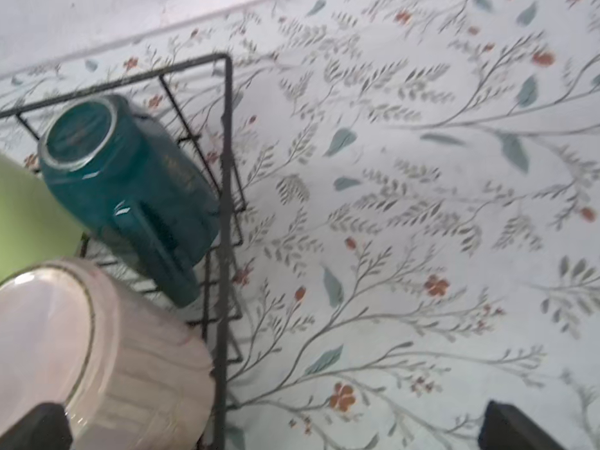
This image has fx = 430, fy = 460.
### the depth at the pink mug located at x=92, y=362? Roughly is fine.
Roughly 17 centimetres.

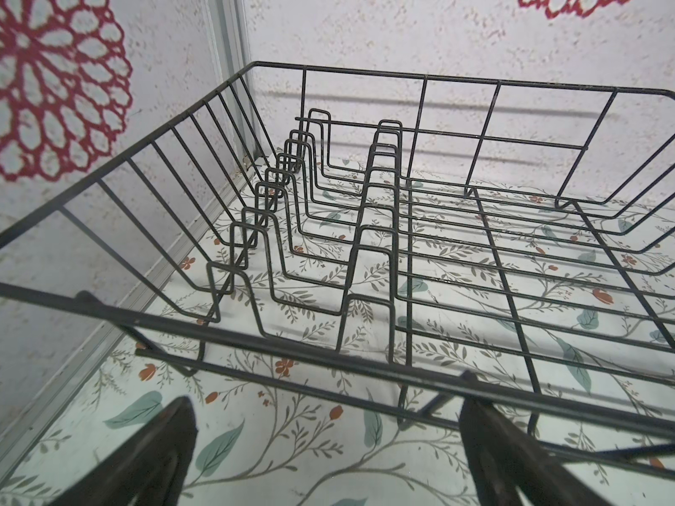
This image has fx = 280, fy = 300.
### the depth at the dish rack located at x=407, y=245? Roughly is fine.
Roughly 30 centimetres.

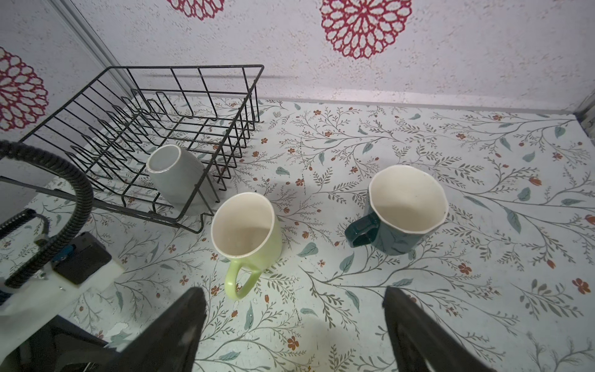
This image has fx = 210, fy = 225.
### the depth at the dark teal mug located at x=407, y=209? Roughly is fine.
Roughly 28 centimetres.

